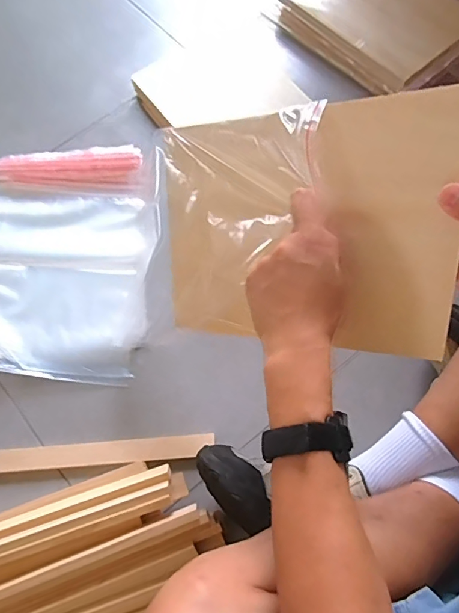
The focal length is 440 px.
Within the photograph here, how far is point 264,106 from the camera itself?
842mm

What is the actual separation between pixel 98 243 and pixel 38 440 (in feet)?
1.021

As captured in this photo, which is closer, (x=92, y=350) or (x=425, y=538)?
(x=425, y=538)

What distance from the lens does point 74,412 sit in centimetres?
59.8

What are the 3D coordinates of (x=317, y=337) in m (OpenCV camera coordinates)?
(0.070, 0.029, 0.353)

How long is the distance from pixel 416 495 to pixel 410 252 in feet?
0.786

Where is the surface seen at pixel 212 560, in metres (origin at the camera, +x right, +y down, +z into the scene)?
(-0.014, 0.221, 0.346)

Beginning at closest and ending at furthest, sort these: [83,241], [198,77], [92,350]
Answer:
[92,350]
[83,241]
[198,77]

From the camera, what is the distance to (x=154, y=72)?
898 mm

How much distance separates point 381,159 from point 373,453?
0.995 feet

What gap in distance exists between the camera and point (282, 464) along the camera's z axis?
1.022 ft

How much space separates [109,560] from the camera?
0.470m

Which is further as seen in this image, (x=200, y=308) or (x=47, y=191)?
(x=47, y=191)

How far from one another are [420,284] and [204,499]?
34.3cm

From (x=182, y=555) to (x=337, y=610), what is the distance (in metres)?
0.274

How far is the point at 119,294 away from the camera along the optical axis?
67.8 cm

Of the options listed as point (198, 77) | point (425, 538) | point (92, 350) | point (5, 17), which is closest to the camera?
point (425, 538)

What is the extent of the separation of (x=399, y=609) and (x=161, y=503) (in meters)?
0.272

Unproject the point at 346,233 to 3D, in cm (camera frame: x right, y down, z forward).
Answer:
(10.6, -5.9, 42.1)

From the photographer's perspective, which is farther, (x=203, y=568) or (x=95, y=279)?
(x=95, y=279)

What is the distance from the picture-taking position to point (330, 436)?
0.314 m

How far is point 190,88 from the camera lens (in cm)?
87.9

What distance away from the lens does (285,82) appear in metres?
0.855
